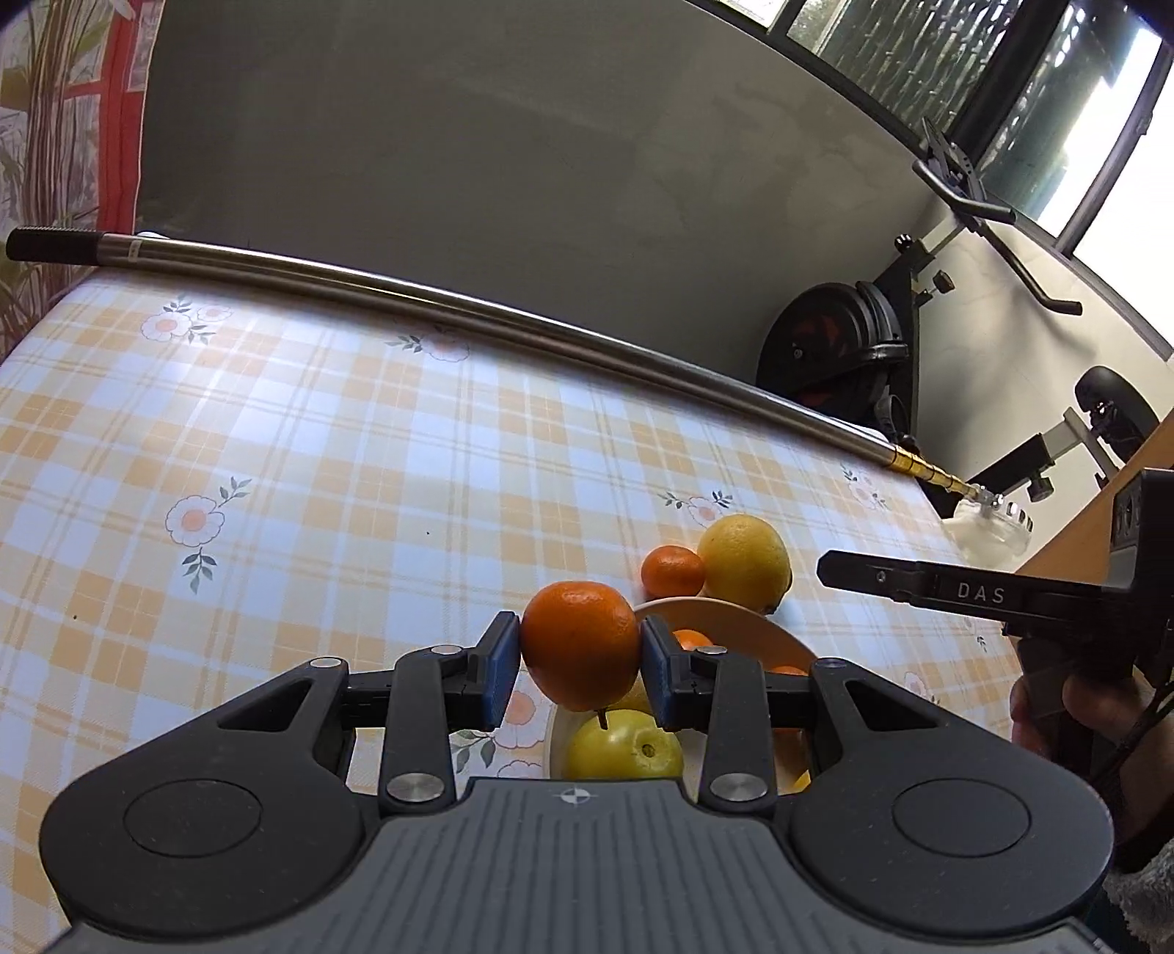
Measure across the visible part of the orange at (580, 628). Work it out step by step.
Real size ≈ 3.5 cm
Edges: (580, 581), (580, 711)
Apparent size = 711 - 581 = 130 px
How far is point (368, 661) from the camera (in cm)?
21.5
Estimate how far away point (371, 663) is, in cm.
21.5
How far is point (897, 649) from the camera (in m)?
0.362
